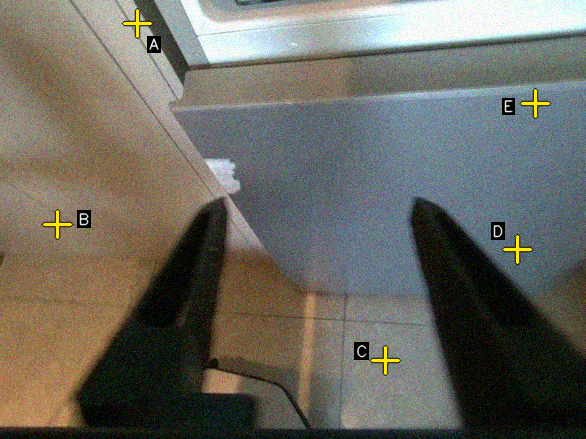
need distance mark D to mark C Straight line: 47.9 centimetres.
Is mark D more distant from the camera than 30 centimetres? yes
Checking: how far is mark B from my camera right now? Approximately 99.0 centimetres.
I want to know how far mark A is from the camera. 42.6 centimetres from the camera.
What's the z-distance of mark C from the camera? It's roughly 101.1 centimetres from the lens.
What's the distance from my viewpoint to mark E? Maybe 37.8 centimetres.
